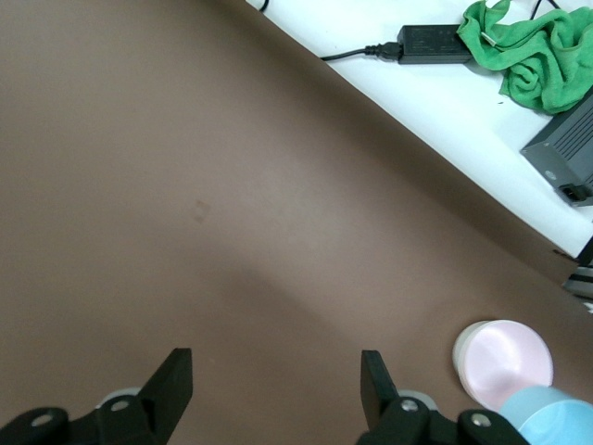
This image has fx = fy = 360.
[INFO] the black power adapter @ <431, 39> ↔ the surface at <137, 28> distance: 42.6 centimetres
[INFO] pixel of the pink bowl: <505, 362>
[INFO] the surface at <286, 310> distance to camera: 51.7 centimetres
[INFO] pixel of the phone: can't see any phone
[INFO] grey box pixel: <564, 153>
